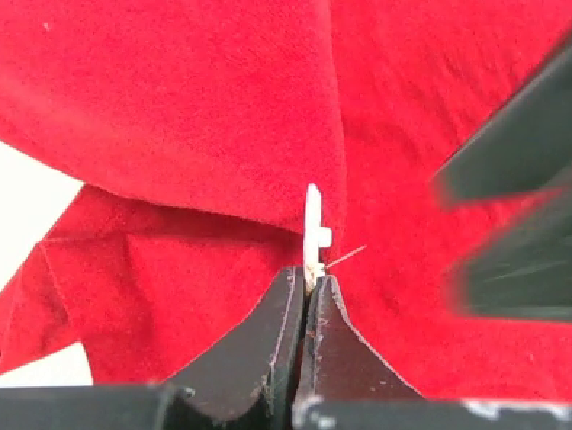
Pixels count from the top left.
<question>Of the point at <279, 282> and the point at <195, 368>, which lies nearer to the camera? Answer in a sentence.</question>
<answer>That would be the point at <195, 368>.</answer>
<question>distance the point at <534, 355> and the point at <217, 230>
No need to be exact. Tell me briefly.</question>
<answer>Best guess: 21cm.</answer>
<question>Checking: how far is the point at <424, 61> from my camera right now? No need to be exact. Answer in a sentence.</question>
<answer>I'd say 34cm.</answer>
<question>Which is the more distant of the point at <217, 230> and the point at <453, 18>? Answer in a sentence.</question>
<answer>The point at <453, 18> sits farther back.</answer>
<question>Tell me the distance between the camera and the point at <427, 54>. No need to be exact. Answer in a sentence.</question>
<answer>I'd estimate 34cm.</answer>
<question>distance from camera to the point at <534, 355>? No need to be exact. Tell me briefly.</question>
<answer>Somewhere near 33cm.</answer>
